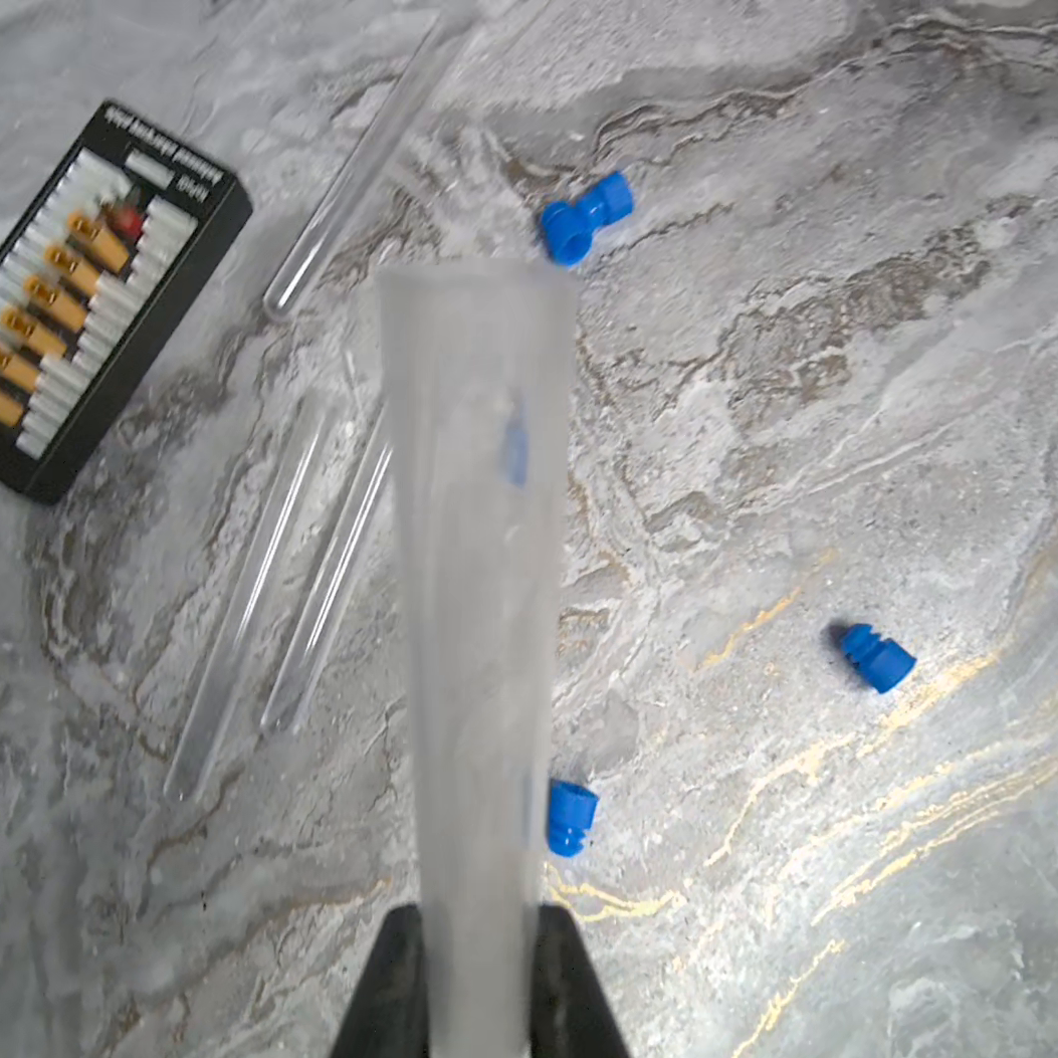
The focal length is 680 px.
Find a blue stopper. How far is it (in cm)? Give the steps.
Pixel: (567, 219)
Opposite edges: (547, 242), (633, 200)
Size in pixels = √((633 - 547)² + (242 - 200)²) = 96 px
Physical size ≈ 3.6 cm
Depth = focal length · physical size / size in pixels = 680 · 3.6 / 96 = 25.5 cm
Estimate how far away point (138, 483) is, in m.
0.262
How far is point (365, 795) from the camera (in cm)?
24.0
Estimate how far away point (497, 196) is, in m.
0.275
